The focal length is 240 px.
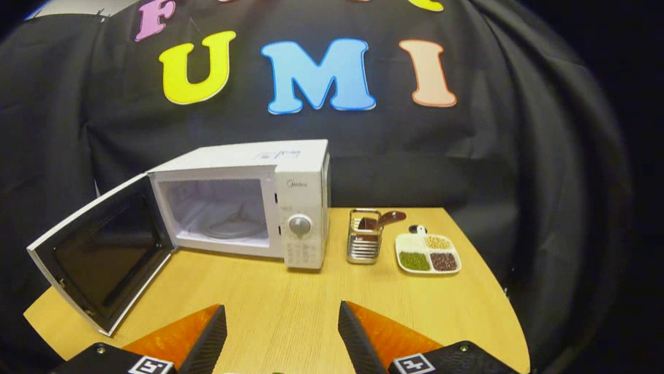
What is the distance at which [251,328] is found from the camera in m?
0.292

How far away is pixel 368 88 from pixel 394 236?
20.14 inches

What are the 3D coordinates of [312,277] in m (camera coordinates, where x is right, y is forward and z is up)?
(-0.033, 0.435, -0.202)

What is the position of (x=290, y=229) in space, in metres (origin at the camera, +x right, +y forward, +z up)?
(-0.075, 0.418, -0.088)

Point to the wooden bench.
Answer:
[280, 307]

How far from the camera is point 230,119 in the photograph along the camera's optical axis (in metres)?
0.708

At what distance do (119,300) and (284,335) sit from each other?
32.2cm

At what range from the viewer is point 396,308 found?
35.2 cm

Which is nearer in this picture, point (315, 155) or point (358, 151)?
point (315, 155)

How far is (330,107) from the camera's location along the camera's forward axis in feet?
2.350

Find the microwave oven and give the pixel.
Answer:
(251, 201)

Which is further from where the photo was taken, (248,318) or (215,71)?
(215,71)

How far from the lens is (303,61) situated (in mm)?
664

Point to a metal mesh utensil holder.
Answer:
(364, 236)

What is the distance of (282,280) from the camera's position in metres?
0.418

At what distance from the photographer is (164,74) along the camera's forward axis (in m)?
0.623

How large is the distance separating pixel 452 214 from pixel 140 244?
3.171ft

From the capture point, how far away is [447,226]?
644mm

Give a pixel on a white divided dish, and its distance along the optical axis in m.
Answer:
[428, 252], 0.490 m

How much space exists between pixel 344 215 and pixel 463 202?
469 mm

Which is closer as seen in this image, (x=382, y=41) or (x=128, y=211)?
(x=128, y=211)
